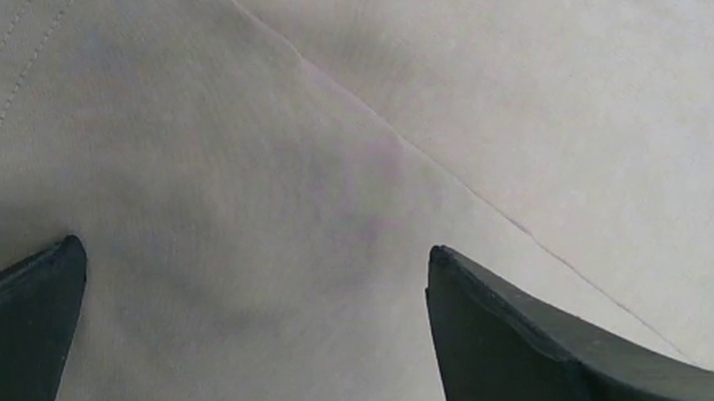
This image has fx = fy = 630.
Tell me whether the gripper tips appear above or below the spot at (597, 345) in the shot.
above

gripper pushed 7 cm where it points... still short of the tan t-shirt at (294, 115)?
nope

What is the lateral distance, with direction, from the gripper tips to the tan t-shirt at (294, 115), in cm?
right by 1 cm

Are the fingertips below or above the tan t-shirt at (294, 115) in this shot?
below

